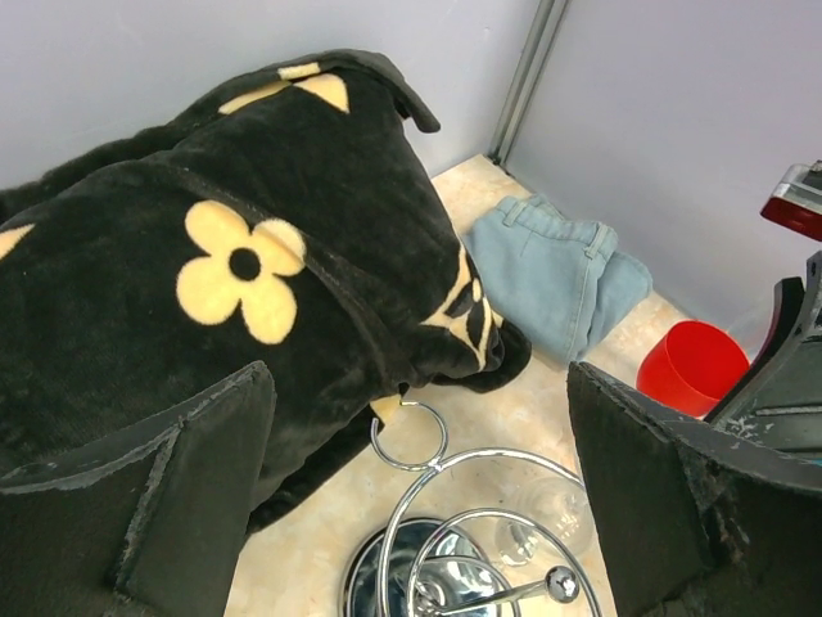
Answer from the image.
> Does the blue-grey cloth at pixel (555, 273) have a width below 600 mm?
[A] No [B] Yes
[B]
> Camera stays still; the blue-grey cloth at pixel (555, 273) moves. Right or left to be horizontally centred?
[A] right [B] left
[B]
